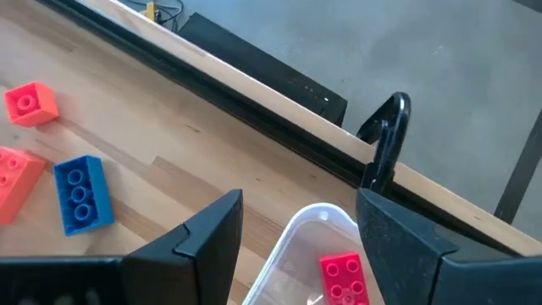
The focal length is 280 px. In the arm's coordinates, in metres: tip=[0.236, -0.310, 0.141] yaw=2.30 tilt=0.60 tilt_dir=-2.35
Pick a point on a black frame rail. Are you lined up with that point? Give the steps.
Black frame rail: at (246, 106)
Going straight down, the gripper lands at: (294, 212)
Gap right in the image ≈ -0.045 m
Gap up in the image ≈ 0.098 m
Image right, in the arm's axes = (cos(yaw), sin(yaw)) = (cos(2.30), sin(2.30)) = (-0.666, 0.746)
Image up, in the arm's axes = (-sin(yaw), cos(yaw)) = (-0.746, -0.666)
Move = gap right × image right + gap up × image up = -0.045 × (-0.666, 0.746) + 0.098 × (-0.746, -0.666) = (-0.043, -0.099) m
New position = tip + move = (0.236, -0.310) + (-0.043, -0.099) = (0.193, -0.409) m
Distance to move = √((-0.043)² + (-0.099)²) = 0.108 m
Lined up (within 0.02 m)? 0.108 ≥ 0.02, so no
